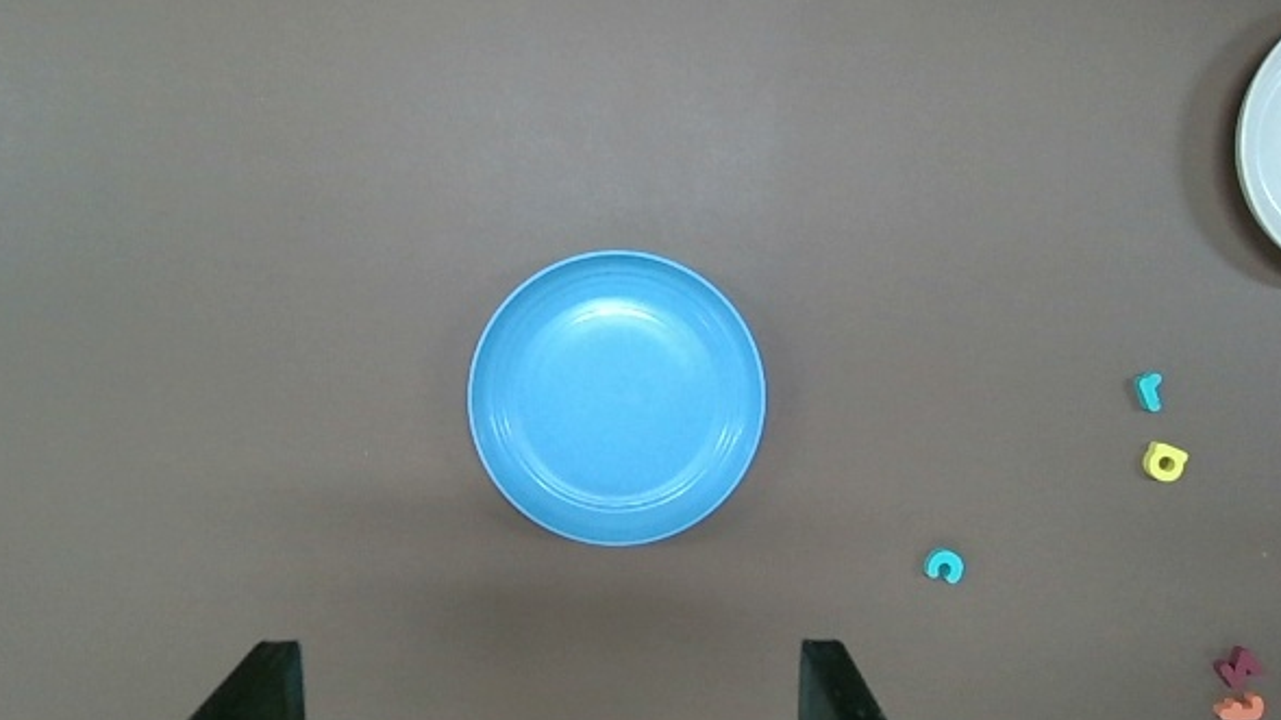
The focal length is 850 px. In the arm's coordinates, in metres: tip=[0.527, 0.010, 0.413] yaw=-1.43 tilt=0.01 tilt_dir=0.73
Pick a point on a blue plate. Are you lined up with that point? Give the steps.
Blue plate: pixel (616, 375)
Spot straight below the gripper: (597, 384)
Gap right in the image ≈ 0.013 m
Gap up in the image ≈ 0.005 m
Image right, in the arm's axes = (cos(yaw), sin(yaw)) = (cos(-1.43), sin(-1.43)) = (0.140, -0.990)
Image up, in the arm's axes = (-sin(yaw), cos(yaw)) = (0.990, 0.140)
Move = gap right × image right + gap up × image up = 0.013 × (0.140, -0.990) + 0.005 × (0.990, 0.140) = (0.007, -0.012) m
New position = tip + move = (0.527, 0.010) + (0.007, -0.012) = (0.534, -0.002) m
Distance to move = √(0.007² + (-0.012)²) = 0.014 m
Lined up (within 0.02 m)? 0.014 < 0.02, so yes
